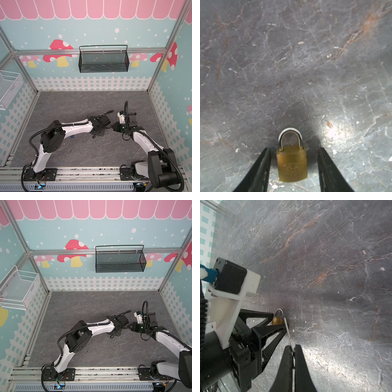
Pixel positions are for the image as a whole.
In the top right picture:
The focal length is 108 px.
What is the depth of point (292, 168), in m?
0.088
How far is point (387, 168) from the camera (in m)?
0.099
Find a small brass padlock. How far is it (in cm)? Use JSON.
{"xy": [291, 165], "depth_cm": 8.8}
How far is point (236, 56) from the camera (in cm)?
8.6
